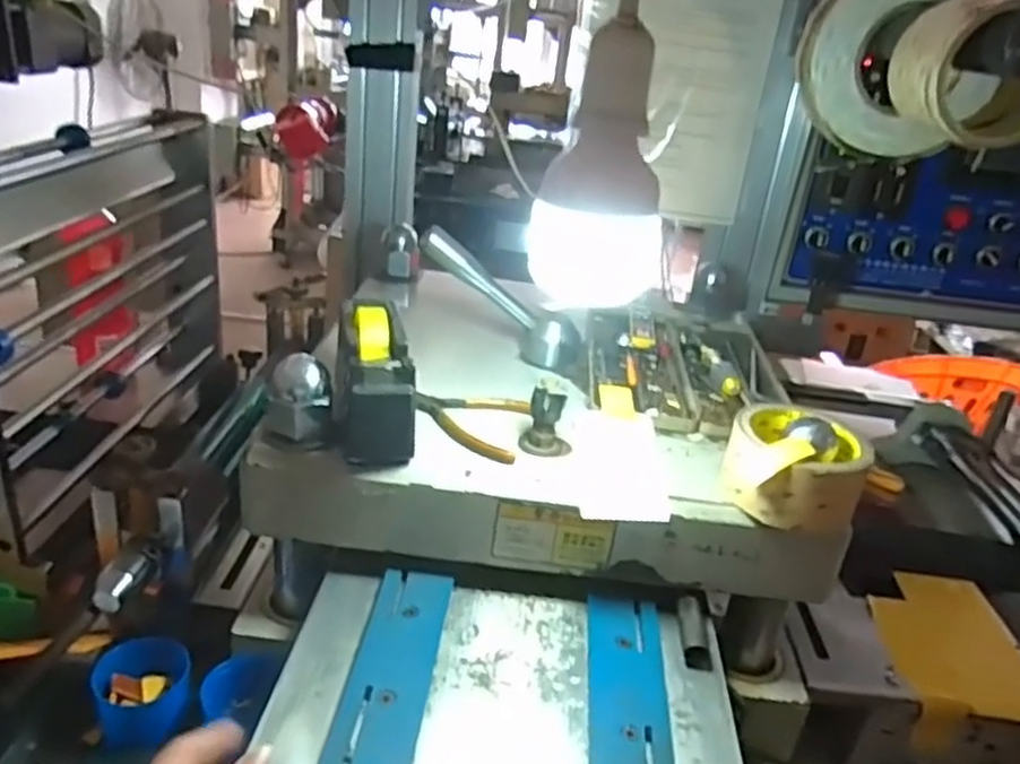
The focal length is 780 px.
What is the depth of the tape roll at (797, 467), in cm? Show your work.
Edges: (721, 463), (873, 463)
Real size ≈ 10.9 cm
Apparent size = 873 - 721 = 152 px
Depth = focal length * real size / apparent size = 780 * 10.9 / 152 = 55.9 cm
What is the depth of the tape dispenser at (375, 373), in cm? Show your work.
Edges: (378, 300), (372, 467)
Real size ≈ 12.2 cm
Apparent size = sqrt((378 - 372)^2 + (467 - 300)^2) = 167 px
Depth = focal length * real size / apparent size = 780 * 12.2 / 167 = 57.0 cm
